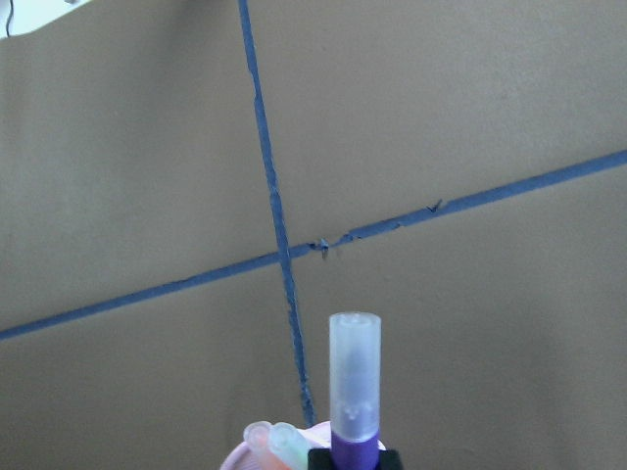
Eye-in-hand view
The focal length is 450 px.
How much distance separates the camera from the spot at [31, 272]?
48.6 cm
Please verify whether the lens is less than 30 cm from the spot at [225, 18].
no
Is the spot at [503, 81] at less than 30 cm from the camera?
no
